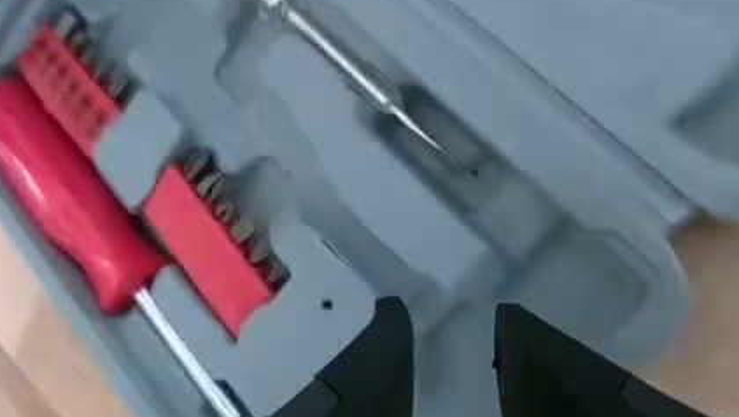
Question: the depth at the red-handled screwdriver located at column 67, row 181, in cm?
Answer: 17.7 cm

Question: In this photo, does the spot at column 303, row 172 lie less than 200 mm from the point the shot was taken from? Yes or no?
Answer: Yes

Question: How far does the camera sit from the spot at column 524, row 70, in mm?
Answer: 128 mm

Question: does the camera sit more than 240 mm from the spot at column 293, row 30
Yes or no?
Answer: No

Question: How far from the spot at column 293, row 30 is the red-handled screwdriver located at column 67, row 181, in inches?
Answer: 3.3 in

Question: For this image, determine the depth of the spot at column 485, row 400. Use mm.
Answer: 133 mm

